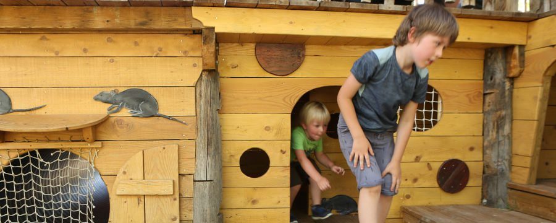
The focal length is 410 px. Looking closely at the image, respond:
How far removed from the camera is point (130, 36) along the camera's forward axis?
2.79 m

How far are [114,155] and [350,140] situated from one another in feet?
5.32

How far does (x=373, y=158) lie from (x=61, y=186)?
7.11ft

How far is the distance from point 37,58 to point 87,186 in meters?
0.92

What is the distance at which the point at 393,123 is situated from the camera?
2240 millimetres

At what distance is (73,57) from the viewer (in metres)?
2.78

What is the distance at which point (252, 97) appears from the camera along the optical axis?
9.70 ft

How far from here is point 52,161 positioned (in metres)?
2.84

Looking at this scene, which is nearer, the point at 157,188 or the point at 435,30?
the point at 435,30

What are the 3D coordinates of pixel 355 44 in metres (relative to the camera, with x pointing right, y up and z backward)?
(0.57, 0.49, -3.04)

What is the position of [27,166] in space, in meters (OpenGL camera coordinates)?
(-1.77, -0.39, -2.92)

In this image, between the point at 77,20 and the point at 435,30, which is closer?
the point at 435,30

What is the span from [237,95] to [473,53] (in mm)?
1875

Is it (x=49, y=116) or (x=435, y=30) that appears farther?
(x=49, y=116)

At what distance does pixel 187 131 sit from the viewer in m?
2.85

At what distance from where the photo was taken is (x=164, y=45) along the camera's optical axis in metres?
2.81

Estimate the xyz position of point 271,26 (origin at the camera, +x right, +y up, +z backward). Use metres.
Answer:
(-0.04, 0.55, -2.68)

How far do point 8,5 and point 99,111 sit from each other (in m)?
0.86

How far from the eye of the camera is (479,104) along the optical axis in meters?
3.27

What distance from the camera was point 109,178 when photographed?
9.22ft

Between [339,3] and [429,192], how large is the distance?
5.33 ft
